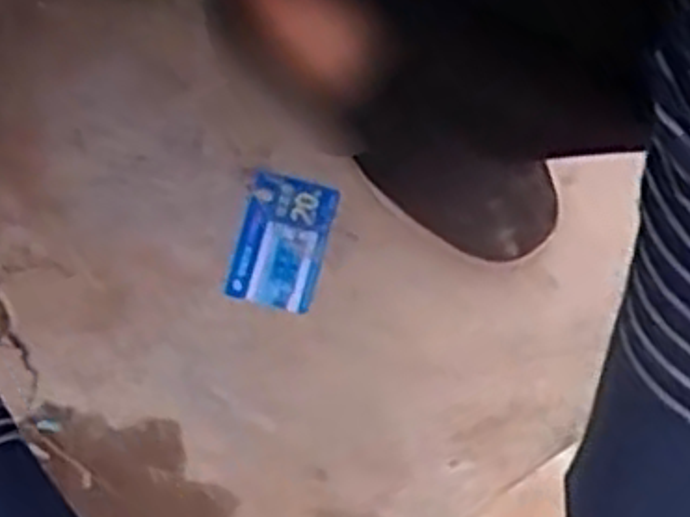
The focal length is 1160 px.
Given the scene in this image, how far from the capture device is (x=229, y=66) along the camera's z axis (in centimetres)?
76.3

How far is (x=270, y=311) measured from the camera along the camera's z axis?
2.333 feet

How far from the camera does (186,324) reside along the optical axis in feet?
2.296

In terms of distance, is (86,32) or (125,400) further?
(86,32)

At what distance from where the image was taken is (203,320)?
2.305 ft

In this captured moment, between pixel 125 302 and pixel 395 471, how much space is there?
0.628ft

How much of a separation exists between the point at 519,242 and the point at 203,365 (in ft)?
0.666

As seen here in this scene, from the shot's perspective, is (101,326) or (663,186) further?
(101,326)

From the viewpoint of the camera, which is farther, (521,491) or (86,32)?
(86,32)

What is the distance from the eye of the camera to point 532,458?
681mm

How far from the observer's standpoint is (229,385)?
0.690 m

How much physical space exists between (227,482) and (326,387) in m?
0.081

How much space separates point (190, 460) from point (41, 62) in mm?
286

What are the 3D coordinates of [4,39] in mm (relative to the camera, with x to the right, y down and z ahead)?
(-229, -147, 766)

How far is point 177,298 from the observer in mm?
707

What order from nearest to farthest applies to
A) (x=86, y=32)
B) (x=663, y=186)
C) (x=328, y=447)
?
1. (x=663, y=186)
2. (x=328, y=447)
3. (x=86, y=32)

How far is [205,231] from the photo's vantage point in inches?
28.62

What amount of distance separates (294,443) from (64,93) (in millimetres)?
278

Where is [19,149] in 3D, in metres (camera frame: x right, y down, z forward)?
(-0.211, -0.071, 0.742)

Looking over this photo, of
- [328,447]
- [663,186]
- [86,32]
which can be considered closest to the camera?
[663,186]

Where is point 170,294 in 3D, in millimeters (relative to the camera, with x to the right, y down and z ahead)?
(-107, 22, 706)

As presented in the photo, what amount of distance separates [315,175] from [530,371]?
0.595 ft

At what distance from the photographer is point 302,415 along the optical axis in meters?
0.689
